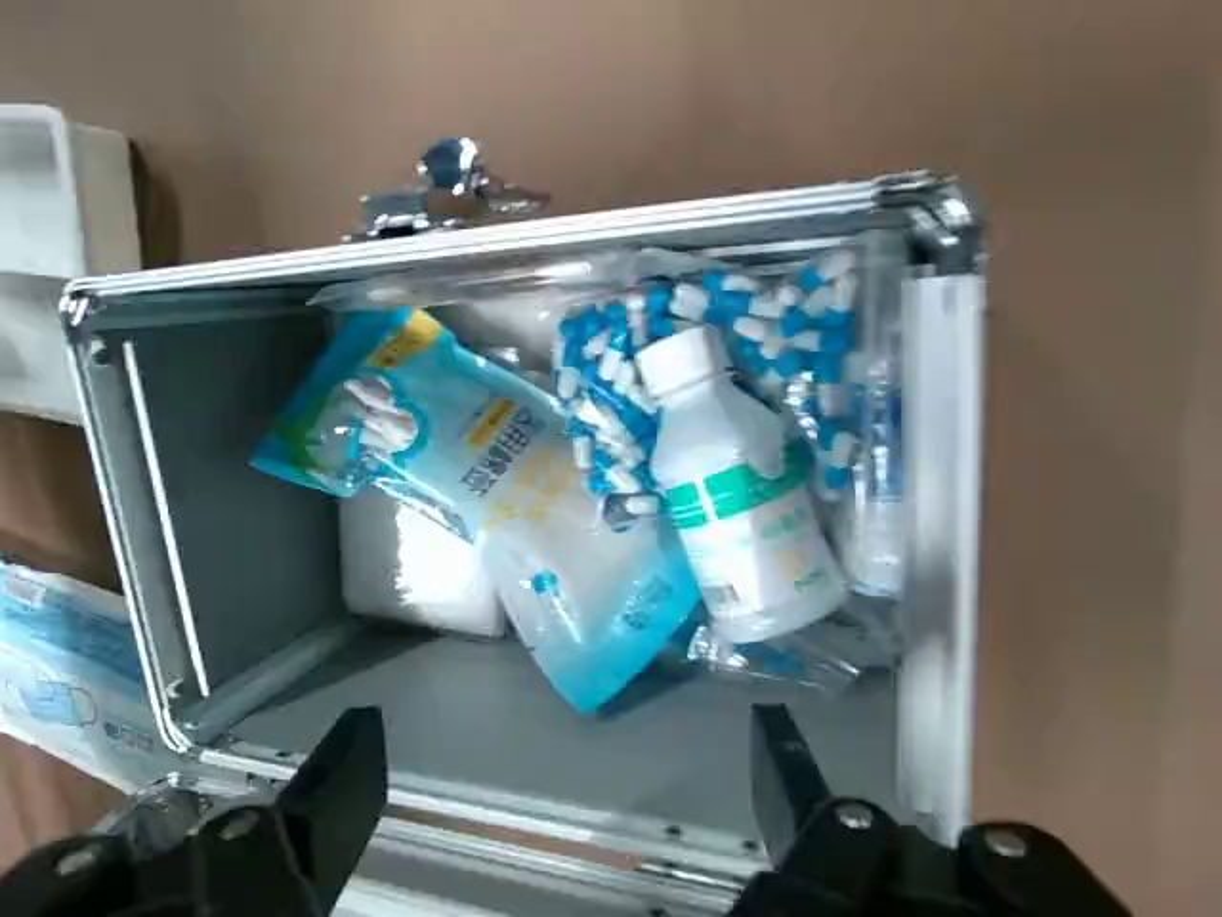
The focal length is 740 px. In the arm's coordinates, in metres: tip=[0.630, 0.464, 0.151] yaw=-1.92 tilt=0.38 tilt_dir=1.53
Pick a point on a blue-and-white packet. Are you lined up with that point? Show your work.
Blue-and-white packet: pixel (503, 459)
Where the gripper would land: (687, 572)
Offset right in the picture ~ -0.073 m
Offset up in the picture ~ 0.029 m
Picture right, in the arm's axes = (cos(yaw), sin(yaw)) = (cos(-1.92), sin(-1.92)) = (-0.342, -0.940)
Picture up, in the arm's axes = (-sin(yaw), cos(yaw)) = (0.940, -0.342)
Move = offset right * picture right + offset up * picture up = -0.073 * (-0.342, -0.940) + 0.029 * (0.940, -0.342) = (0.052, 0.059) m
New position = tip + move = (0.630, 0.464) + (0.052, 0.059) = (0.682, 0.523) m
Distance to move = sqrt(0.052**2 + 0.059**2) = 0.079 m
Lined up (within 0.02 m)? 0.079 >= 0.02, so no
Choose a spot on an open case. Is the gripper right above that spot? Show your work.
Open case: pixel (230, 514)
Where the gripper would land: (687, 572)
Offset right in the picture ~ -0.164 m
Offset up in the picture ~ 0.010 m
Picture right, in the arm's axes = (cos(yaw), sin(yaw)) = (cos(-1.92), sin(-1.92)) = (-0.342, -0.940)
Picture up, in the arm's axes = (-sin(yaw), cos(yaw)) = (0.940, -0.342)
Move = offset right * picture right + offset up * picture up = -0.164 * (-0.342, -0.940) + 0.010 * (0.940, -0.342) = (0.065, 0.151) m
New position = tip + move = (0.630, 0.464) + (0.065, 0.151) = (0.695, 0.615) m
Distance to move = sqrt(0.065**2 + 0.151**2) = 0.164 m
Lined up (within 0.02 m)? 0.164 >= 0.02, so no
